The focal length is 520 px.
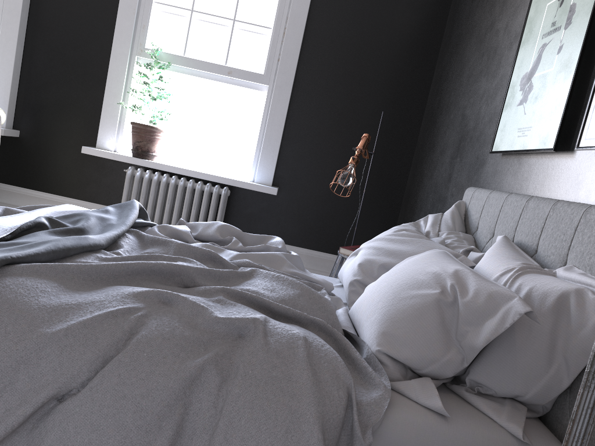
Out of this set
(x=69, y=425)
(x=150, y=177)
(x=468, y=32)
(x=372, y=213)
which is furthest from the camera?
(x=372, y=213)

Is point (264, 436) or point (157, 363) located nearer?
point (264, 436)

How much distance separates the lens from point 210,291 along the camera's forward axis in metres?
1.91

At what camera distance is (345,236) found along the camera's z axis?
5.54 meters

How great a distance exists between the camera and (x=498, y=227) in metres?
2.47

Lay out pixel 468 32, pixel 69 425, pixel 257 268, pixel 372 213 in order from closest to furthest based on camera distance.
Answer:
pixel 69 425 → pixel 257 268 → pixel 468 32 → pixel 372 213

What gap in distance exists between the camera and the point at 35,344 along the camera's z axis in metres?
1.42

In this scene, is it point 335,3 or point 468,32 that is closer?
point 468,32

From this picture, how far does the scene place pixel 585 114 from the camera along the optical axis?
2137 millimetres

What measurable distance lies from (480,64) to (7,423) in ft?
12.2

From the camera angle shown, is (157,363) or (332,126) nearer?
(157,363)

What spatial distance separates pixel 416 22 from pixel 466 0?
66 cm

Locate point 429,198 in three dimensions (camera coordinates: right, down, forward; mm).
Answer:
(1142, -302, 4451)

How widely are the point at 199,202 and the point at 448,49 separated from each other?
2852 millimetres

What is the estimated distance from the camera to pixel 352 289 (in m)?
2.49

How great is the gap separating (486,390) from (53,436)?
51.6 inches

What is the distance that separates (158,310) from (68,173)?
4.40 m

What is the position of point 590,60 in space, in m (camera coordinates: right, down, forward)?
(1.31, -0.77, 2.30)

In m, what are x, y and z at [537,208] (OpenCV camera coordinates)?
(1.01, -0.10, 2.16)

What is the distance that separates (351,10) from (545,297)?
4.35 m

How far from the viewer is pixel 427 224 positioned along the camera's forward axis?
2.89 metres

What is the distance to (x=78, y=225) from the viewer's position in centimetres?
229

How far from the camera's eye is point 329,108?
17.6 ft
